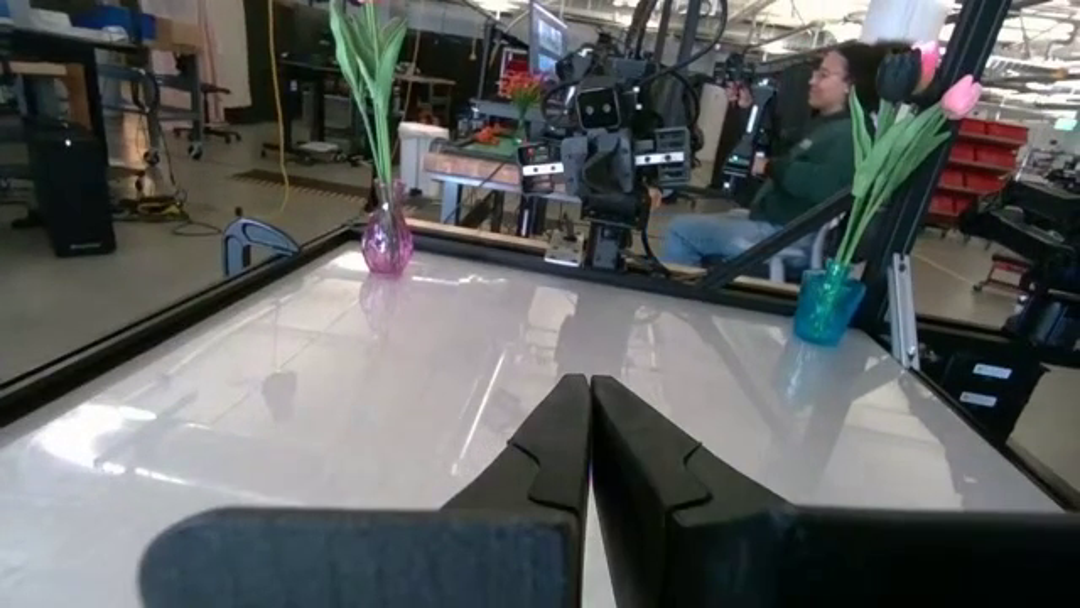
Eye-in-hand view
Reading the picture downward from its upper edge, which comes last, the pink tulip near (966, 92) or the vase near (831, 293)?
The vase
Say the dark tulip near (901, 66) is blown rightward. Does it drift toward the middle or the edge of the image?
The edge
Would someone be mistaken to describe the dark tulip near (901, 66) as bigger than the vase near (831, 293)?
Yes
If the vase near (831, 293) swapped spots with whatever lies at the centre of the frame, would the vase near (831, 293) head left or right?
Left
